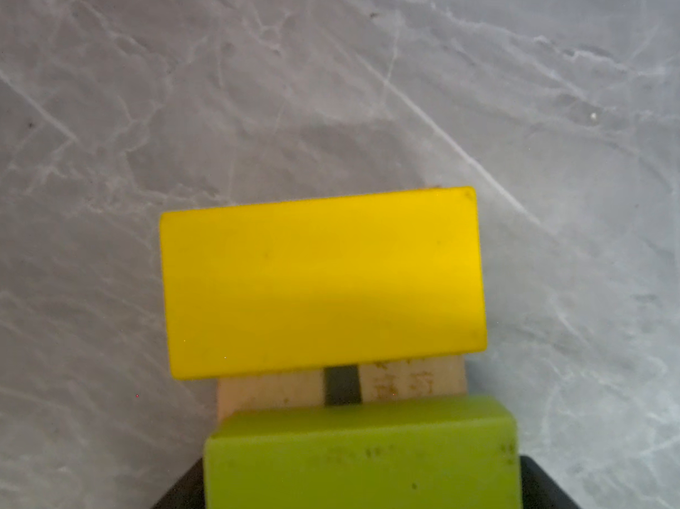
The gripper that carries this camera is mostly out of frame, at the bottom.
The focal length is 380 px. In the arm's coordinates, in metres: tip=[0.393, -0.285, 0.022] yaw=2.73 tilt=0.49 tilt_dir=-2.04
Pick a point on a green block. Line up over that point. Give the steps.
Green block: pixel (366, 497)
Where the gripper would land: (363, 481)
Offset right in the picture ≈ 0.000 m
Offset up in the picture ≈ 0.010 m (measured parallel to the ground, though from here the point appears below the landing spot)
Picture right, in the arm's axes = (cos(yaw), sin(yaw)) = (cos(2.73), sin(2.73)) = (-0.916, 0.400)
Picture up, in the arm's axes = (-sin(yaw), cos(yaw)) = (-0.400, -0.916)
Move = offset right × picture right + offset up × picture up = 0.000 × (-0.916, 0.400) + 0.010 × (-0.400, -0.916) = (-0.004, -0.009) m
New position = tip + move = (0.393, -0.285) + (-0.004, -0.009) = (0.389, -0.294) m
Length of the move = √((-0.004)² + (-0.009)²) = 0.010 m
Lined up to begin with (within 0.02 m)? 0.010 < 0.02, so yes
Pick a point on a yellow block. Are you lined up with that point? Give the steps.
Yellow block: pixel (308, 284)
Where the gripper would land: (363, 481)
Offset right in the picture ≈ -0.011 m
Offset up in the picture ≈ 0.048 m
Picture right, in the arm's axes = (cos(yaw), sin(yaw)) = (cos(2.73), sin(2.73)) = (-0.916, 0.400)
Picture up, in the arm's axes = (-sin(yaw), cos(yaw)) = (-0.400, -0.916)
Move = offset right × picture right + offset up × picture up = -0.011 × (-0.916, 0.400) + 0.048 × (-0.400, -0.916) = (-0.009, -0.048) m
New position = tip + move = (0.393, -0.285) + (-0.009, -0.048) = (0.384, -0.333) m
Length of the move = √((-0.009)² + (-0.048)²) = 0.049 m
Lined up (within 0.02 m)? 0.049 ≥ 0.02, so no
